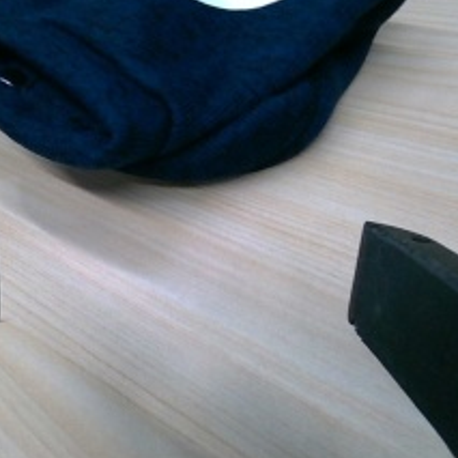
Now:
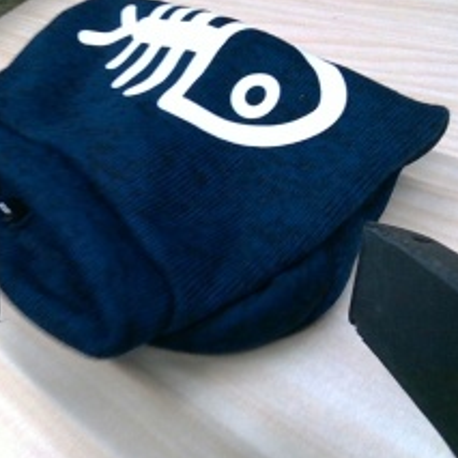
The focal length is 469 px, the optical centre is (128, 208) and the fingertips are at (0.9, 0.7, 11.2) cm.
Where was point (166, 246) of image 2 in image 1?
[162, 78]
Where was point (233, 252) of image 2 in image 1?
[224, 84]
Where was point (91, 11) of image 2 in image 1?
out of view
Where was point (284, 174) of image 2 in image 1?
[267, 25]
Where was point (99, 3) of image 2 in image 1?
out of view
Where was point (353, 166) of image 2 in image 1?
[330, 5]
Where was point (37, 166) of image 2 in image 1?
[36, 29]
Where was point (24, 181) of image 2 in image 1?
[24, 39]
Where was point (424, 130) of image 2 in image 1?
out of view
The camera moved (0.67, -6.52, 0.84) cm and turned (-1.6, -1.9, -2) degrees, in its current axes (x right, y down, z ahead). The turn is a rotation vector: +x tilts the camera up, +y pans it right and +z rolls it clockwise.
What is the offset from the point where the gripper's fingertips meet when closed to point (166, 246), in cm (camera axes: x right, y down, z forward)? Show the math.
In image 1: (162, 78)
Lens distortion: small
With the camera's turn undone = (162, 78) rotated by (1.6, 1.9, 2) degrees = (183, 65)
Disparity in y = 65 - 246 = -181 px
Pixels from centre = 65 - 208 = -143 px
Depth = (focal length · move down - pixels from centre · move ahead) / disparity = (469 · (-6.52) - (-143) · 0.84) / (-181) = (-3057.88 - (-120.12)) / (-181) = -2937.76 / (-181) = 16.2 cm
Right of the camera = (x - centre x) · depth / focal length = (166 - 128) · 16.2 / 469 = 1.3 cm
Down from the camera = (y - centre y) · depth / focal length = (246 - 208) · 16.2 / 469 = 1.3 cm
Offset = (right, down, depth) - fingertips = (1.3, 1.3, 16.2) - (0.9, 0.7, 11.2) = (0.4, 0.6, 5.0) cm
If I closed now, would that point be between the fingertips? no
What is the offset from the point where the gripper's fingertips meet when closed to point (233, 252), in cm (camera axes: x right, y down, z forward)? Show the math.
In image 1: (224, 84)
Lens distortion: small
With the camera's turn undone = (224, 84) rotated by (1.6, 1.9, 2) degrees = (246, 73)
Disparity in y = 73 - 252 = -179 px
Pixels from centre = 73 - 208 = -135 px
Depth = (focal length · move down - pixels from centre · move ahead) / disparity = (469 · (-6.52) - (-135) · 0.84) / (-179) = (-3057.88 - (-113.4)) / (-179) = -2944.48 / (-179) = 16.4 cm
Right of the camera = (x - centre x) · depth / focal length = (233 - 128) · 16.4 / 469 = 3.7 cm
Down from the camera = (y - centre y) · depth / focal length = (252 - 208) · 16.4 / 469 = 1.5 cm
Offset = (right, down, depth) - fingertips = (3.7, 1.5, 16.4) - (0.9, 0.7, 11.2) = (2.8, 0.8, 5.2) cm
If I closed now, would that point be between the fingertips? no
